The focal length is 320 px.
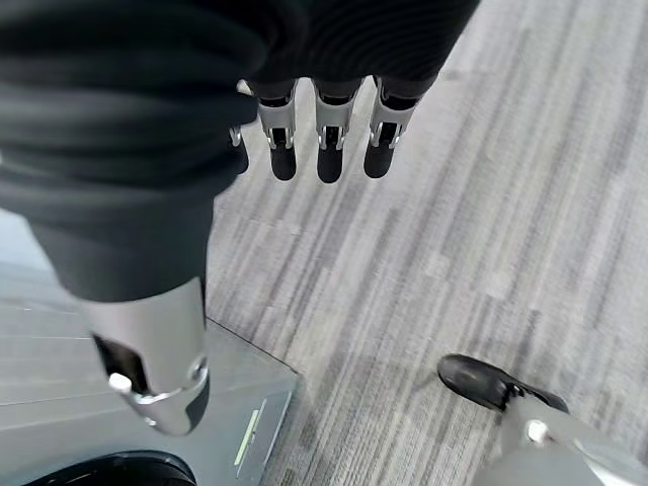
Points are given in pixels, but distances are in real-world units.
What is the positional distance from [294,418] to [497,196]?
22.60 inches

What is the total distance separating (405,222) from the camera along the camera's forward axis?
0.641m

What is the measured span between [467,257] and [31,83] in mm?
630

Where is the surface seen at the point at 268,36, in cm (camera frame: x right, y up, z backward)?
(-0.7, 4.2, -6.1)

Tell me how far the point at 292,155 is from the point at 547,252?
0.549 metres

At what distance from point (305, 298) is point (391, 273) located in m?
0.190

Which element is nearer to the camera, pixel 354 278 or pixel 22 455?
pixel 22 455

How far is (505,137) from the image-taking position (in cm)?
60.6

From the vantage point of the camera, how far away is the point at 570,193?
545 millimetres

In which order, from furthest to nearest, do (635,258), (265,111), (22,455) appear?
(635,258)
(22,455)
(265,111)

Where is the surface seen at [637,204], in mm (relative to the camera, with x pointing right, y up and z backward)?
(530, 85, -507)

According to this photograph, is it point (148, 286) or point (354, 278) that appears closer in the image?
point (148, 286)

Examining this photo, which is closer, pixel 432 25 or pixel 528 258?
pixel 432 25

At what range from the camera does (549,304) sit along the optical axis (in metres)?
0.520

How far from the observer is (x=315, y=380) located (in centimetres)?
63.6

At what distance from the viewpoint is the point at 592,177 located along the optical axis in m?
0.539

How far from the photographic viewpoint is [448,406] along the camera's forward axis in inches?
21.25

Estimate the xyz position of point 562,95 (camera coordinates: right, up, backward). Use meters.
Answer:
(0.469, 0.297, -0.585)

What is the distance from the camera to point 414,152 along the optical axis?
0.670 meters

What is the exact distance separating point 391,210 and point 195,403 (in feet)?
2.027

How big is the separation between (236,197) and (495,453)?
76.4cm

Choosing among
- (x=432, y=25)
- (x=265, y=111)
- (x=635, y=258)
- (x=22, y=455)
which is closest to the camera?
(x=432, y=25)

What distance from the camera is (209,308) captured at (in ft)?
2.622
